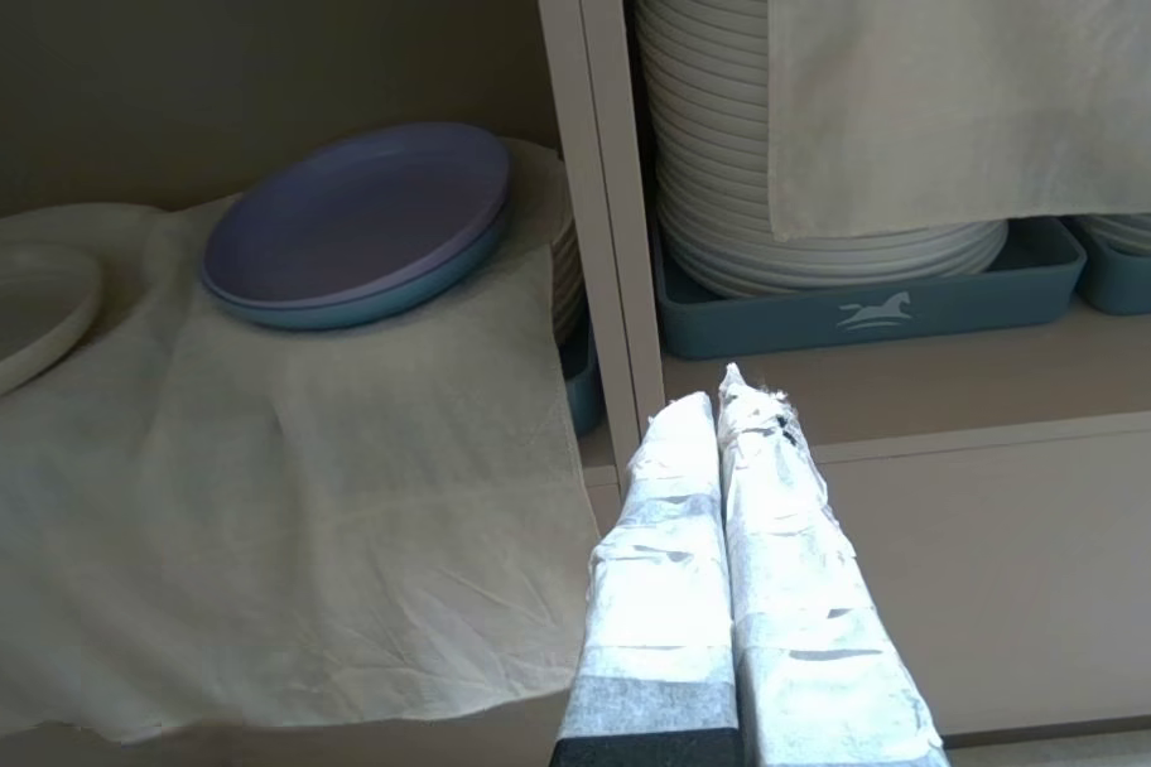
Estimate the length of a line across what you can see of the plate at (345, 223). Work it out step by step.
Real size ≈ 19.2 cm
Edges: (202, 277), (509, 162)
Size in the image = √((509 - 202)² + (277 - 162)²) = 328 px
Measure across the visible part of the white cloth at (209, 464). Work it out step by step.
Real size ≈ 35.0 cm
Edges: (199, 209), (221, 722)
Size in the image = √((221 - 199)² + (722 - 209)²) = 513 px
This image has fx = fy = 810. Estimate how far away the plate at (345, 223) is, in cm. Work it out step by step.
Depth = focal length · real size / size in the image = 810 · 19.2 / 328 = 47.4 cm
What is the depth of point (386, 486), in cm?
45.5
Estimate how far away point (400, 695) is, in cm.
50.6
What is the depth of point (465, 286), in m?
0.453
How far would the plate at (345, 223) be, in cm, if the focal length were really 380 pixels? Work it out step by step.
Depth = focal length · real size / size in the image = 380 · 19.2 / 328 = 22.2 cm
